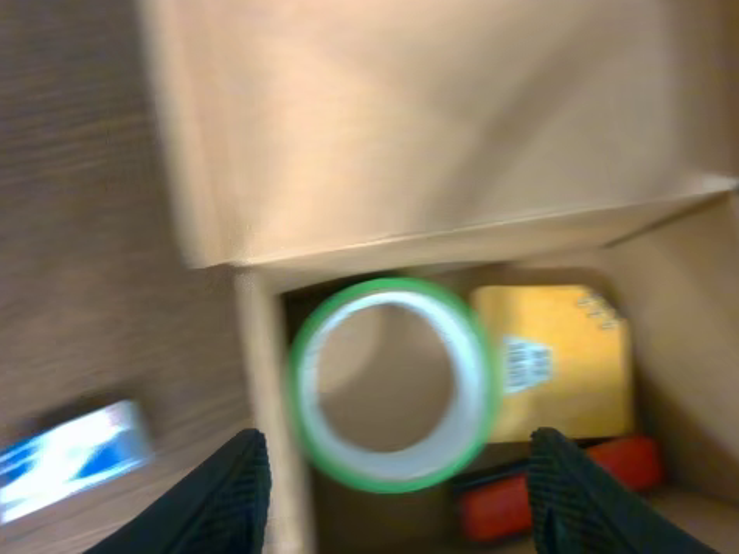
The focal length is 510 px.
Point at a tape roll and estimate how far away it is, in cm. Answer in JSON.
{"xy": [401, 470], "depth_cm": 21.4}
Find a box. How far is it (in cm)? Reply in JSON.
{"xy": [491, 140], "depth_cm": 17.5}
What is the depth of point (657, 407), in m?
0.259
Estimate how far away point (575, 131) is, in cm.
18.0
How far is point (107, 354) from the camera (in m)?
0.248
